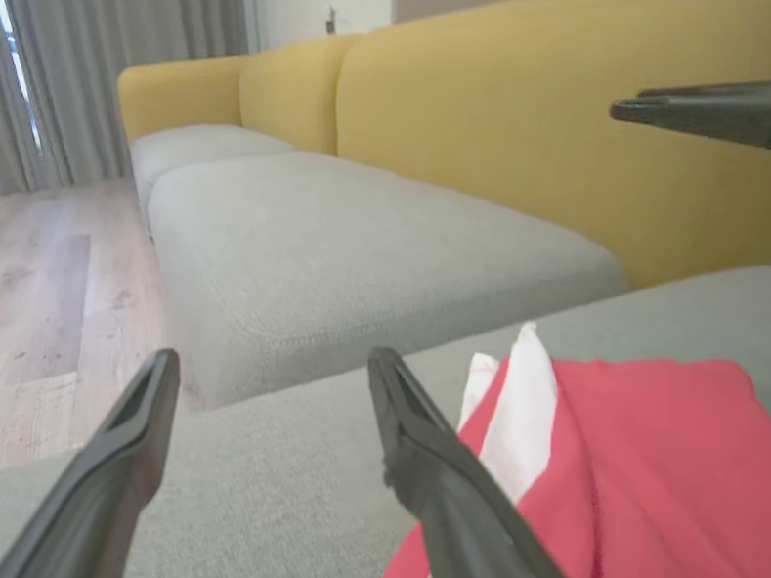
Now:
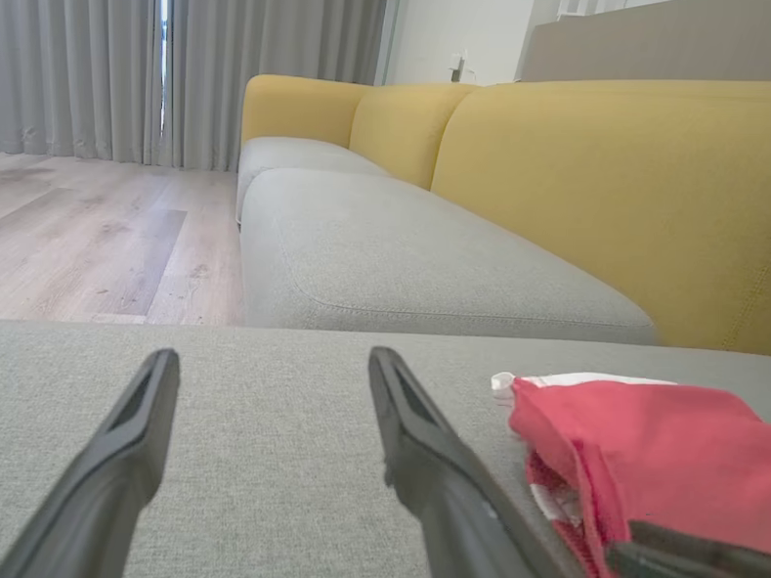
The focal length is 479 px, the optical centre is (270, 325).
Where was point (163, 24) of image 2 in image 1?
[8, 36]
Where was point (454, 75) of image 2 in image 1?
[329, 27]
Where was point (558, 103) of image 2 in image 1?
[450, 37]
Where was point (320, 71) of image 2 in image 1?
[190, 47]
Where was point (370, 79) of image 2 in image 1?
[244, 46]
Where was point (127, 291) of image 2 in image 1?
[49, 347]
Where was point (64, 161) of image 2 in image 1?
out of view
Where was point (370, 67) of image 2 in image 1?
[241, 34]
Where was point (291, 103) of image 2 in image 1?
[170, 90]
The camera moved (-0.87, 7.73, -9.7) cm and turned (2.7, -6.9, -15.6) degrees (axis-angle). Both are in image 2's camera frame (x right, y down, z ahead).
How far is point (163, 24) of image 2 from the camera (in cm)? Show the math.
Same point in image 1: (8, 36)
Lens distortion: too large to triangulate
Depth by eye ≈ 310.9 cm
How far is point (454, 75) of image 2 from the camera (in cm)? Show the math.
Same point in image 1: (329, 27)
Lens distortion: small
Corrected for the turn = (329, 27) rotated by (-2.7, 6.9, 15.6) degrees = (462, 83)
Disparity in x = 462 - 454 = 8 px, too small to triangulate
Depth by eye ≈ 213.5 cm
